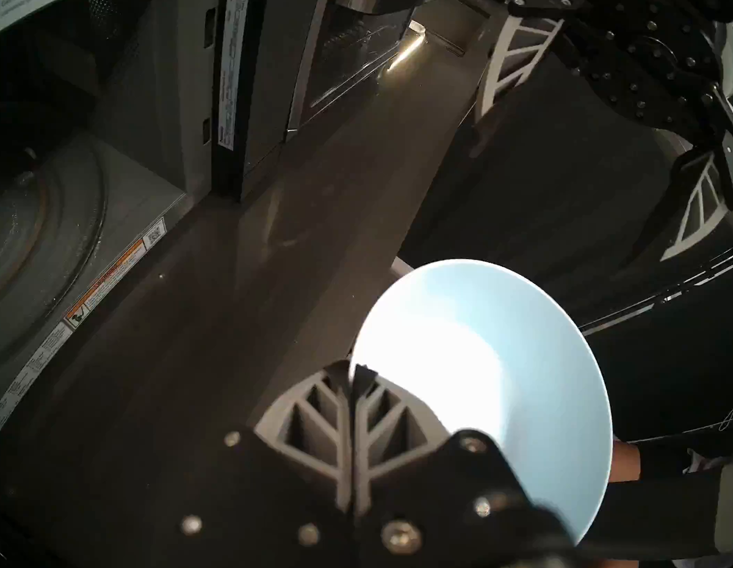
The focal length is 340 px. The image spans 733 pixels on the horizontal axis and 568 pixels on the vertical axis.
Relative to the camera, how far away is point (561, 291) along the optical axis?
3.929ft

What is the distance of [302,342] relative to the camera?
360mm

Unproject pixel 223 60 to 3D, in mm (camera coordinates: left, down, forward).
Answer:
(115, -183, 247)

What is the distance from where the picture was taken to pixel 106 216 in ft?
0.95

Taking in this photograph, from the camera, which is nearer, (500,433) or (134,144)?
(500,433)

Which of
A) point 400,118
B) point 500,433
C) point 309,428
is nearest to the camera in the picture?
point 309,428

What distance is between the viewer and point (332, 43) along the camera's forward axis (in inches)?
14.63

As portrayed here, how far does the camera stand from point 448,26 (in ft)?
3.75

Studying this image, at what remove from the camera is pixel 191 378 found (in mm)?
302

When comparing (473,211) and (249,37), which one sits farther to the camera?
(473,211)

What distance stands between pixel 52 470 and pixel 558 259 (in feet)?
4.23

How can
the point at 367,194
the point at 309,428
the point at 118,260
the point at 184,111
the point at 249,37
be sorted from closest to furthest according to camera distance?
the point at 309,428 < the point at 249,37 < the point at 184,111 < the point at 118,260 < the point at 367,194

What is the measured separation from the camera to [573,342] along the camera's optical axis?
17.4 cm

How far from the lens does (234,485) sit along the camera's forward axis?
0.204 ft

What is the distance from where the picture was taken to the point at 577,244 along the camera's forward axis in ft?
3.35

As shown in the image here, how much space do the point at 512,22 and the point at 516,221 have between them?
1034mm

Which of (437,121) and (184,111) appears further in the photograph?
(437,121)

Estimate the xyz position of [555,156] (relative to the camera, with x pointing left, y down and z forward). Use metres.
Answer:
(-0.505, -0.338, 0.855)

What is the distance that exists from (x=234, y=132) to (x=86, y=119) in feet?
0.58

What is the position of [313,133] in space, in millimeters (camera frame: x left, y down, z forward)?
(80, -234, 507)

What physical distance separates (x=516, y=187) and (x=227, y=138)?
2.940 feet

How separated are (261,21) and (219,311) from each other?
26.3cm

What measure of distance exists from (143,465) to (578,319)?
1.42 m
